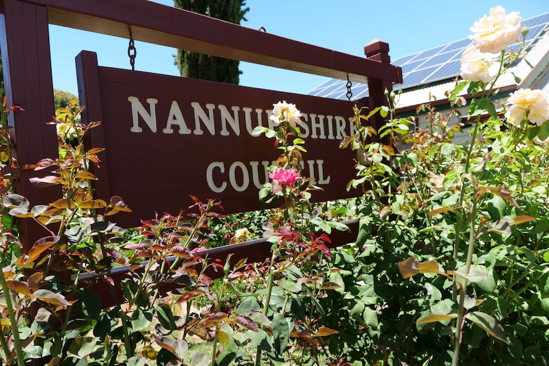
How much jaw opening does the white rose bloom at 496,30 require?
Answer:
around 10.6 centimeters
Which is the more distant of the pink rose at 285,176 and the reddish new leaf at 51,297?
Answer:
the pink rose
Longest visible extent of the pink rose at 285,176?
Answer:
around 7.0 centimeters
